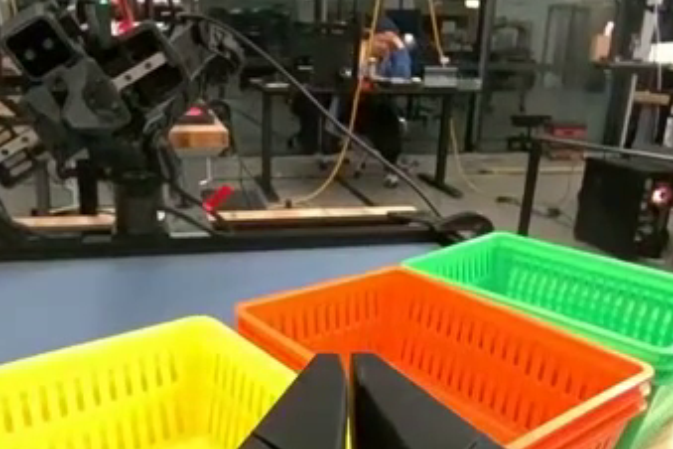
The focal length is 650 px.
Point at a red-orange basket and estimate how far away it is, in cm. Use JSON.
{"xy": [546, 390], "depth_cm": 30.6}
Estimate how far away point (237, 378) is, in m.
0.28
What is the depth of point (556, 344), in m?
0.30
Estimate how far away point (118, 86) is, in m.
0.54
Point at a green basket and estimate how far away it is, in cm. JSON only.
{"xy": [662, 314], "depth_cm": 36.4}
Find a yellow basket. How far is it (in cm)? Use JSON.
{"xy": [96, 428], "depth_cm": 28.3}
